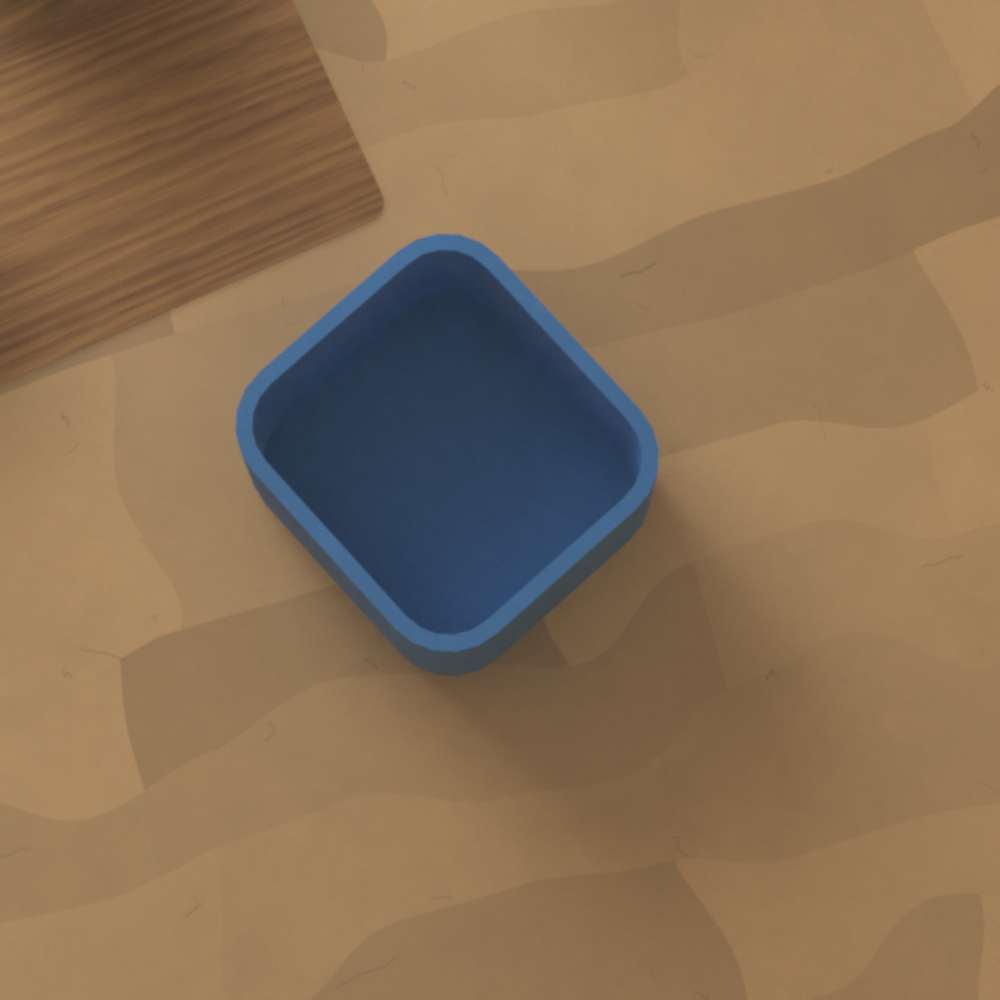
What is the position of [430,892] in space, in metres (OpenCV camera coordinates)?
(-0.027, 0.153, 1.399)

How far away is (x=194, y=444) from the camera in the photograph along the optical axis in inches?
56.31

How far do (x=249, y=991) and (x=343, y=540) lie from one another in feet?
0.59

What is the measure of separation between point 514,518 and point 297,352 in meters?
0.12

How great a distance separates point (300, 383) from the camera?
139.9 cm

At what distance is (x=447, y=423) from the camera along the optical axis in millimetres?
1428

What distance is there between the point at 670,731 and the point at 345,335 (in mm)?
200

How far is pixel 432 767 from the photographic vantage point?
1408mm

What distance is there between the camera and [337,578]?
1.40 metres

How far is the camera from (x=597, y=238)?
1.45 metres

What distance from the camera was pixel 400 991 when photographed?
4.569 ft

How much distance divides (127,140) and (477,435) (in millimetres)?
186

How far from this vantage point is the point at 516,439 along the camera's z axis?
4.683ft

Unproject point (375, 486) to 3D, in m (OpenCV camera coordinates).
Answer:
(-0.049, -0.005, 1.424)

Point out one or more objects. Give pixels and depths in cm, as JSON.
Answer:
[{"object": "bin", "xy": [448, 453], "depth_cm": 142.6}]
